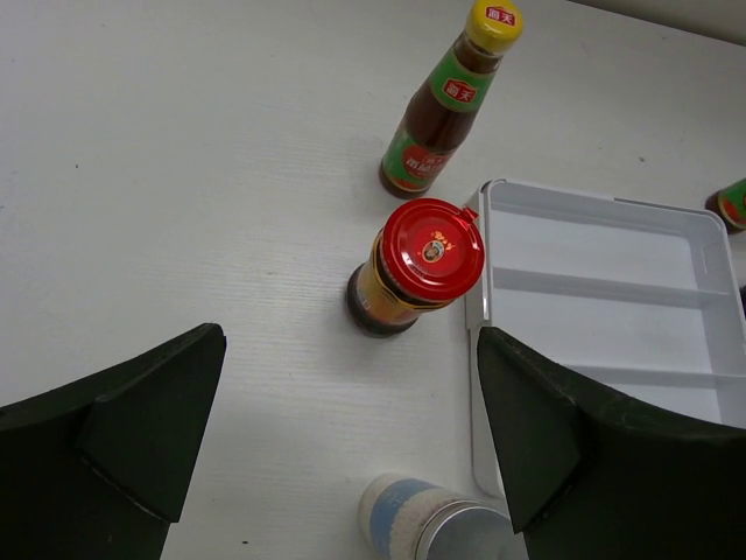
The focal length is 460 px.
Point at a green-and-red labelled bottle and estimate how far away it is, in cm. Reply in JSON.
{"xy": [726, 203], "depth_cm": 49.9}
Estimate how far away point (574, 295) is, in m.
0.44
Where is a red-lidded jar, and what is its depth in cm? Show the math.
Position in the image: (426, 261)
Endpoints: (376, 240), (456, 298)
Span in pixels = sqrt((456 - 376)**2 + (298 - 240)**2) = 99 px
Physical span ~ 5.9 cm
Depth = focal length * physical span / span in pixels = 460 * 5.9 / 99 = 27.4 cm
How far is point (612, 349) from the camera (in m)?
0.43
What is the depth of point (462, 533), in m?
0.22
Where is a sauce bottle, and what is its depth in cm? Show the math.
Position in the image: (436, 123)
Endpoints: (423, 83), (477, 111)
Span in pixels = sqrt((477 - 423)**2 + (111 - 83)**2) = 61 px
Physical span ~ 4.3 cm
Depth = focal length * physical span / span in pixels = 460 * 4.3 / 61 = 32.4 cm
